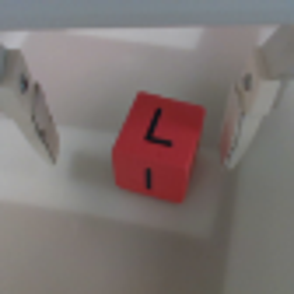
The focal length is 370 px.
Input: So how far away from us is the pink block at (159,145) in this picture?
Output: About 15.8cm.
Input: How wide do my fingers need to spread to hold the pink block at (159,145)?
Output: About 3.5cm.
